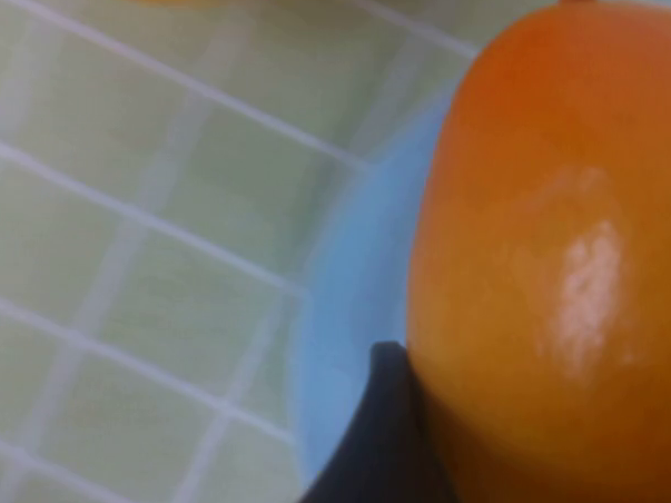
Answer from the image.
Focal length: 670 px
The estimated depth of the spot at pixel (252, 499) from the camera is 20.3 cm.
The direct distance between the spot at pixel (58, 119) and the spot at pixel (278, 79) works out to 6.5 cm.
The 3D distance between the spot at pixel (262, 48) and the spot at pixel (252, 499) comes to 13.2 cm.
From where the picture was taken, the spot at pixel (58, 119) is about 19.6 cm away.
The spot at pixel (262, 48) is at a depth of 19.2 cm.
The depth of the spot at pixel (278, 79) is 19.2 cm.
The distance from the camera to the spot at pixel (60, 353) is 20.1 cm.
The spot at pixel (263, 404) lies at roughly 20.1 cm from the camera.
